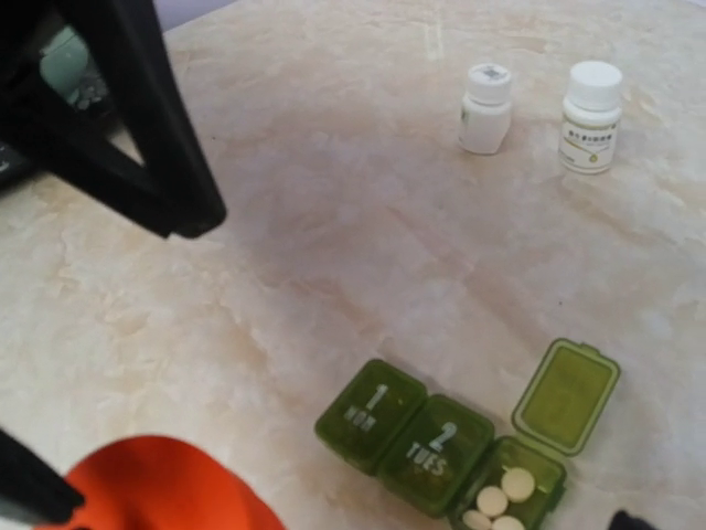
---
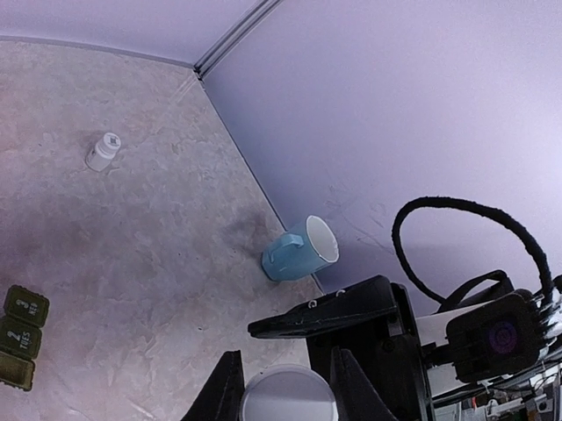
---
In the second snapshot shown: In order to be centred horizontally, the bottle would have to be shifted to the right.
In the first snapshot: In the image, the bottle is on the right.
